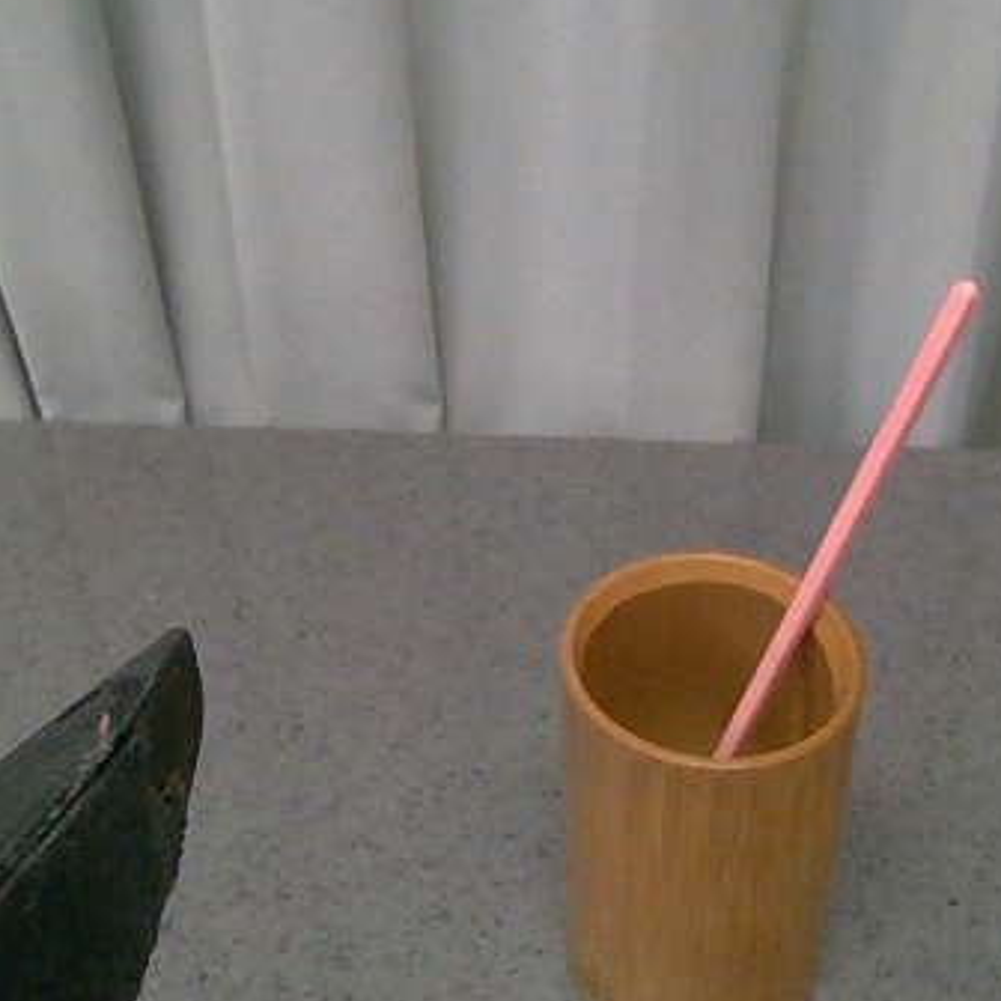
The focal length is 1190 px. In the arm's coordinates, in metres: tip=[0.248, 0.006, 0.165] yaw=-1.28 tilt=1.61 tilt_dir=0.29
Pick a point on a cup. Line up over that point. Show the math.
Cup: at (701, 859)
Going straight down, the gripper lands: below the image
Gap right in the image ~ 0.020 m
Gap up in the image ~ 0.133 m
Image right, in the arm's axes = (cos(yaw), sin(yaw)) = (cos(-1.28), sin(-1.28)) = (0.287, -0.958)
Image up, in the arm's axes = (-sin(yaw), cos(yaw)) = (0.958, 0.287)
Move = gap right * image right + gap up * image up = 0.020 * (0.287, -0.958) + 0.133 * (0.958, 0.287) = (0.133, 0.019) m
Goal = tip + move = (0.248, 0.006) + (0.133, 0.019) = (0.381, 0.025) m
Distance to move = sqrt(0.133**2 + 0.019**2) = 0.134 m
Lined up already (within 0.02 m)? 0.134 >= 0.02, so no
